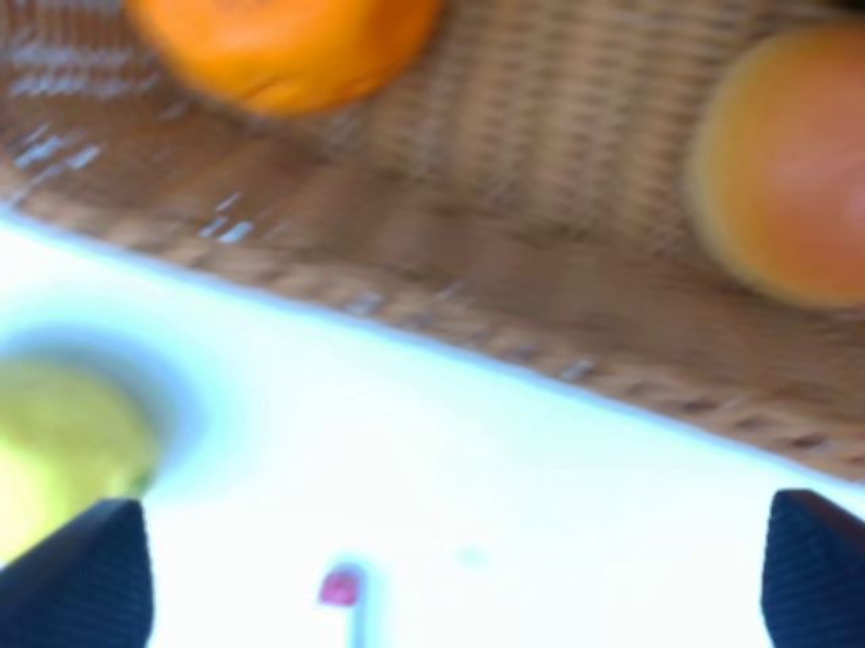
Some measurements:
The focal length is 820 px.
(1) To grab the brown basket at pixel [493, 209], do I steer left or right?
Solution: right
